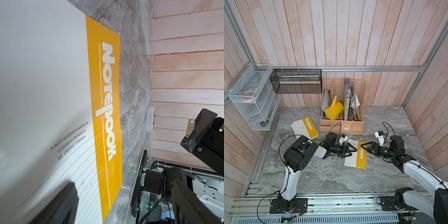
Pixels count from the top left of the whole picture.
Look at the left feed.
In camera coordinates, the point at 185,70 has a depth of 49 cm.
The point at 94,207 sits 14 cm from the camera.
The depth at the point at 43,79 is 7 cm.
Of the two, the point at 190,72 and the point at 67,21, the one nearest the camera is the point at 67,21.
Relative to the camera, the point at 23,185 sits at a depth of 7 cm.
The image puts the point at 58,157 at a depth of 9 cm.
